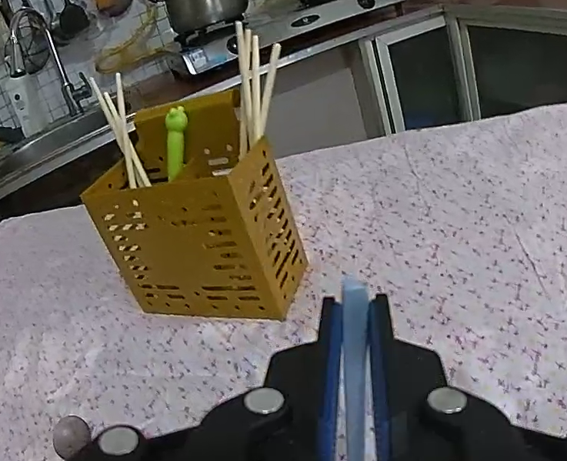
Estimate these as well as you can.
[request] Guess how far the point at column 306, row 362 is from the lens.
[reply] Looks like 0.101m.
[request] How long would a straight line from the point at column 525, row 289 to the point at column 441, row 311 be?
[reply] Around 0.064m.
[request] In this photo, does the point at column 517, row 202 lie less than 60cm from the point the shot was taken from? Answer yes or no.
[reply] Yes.
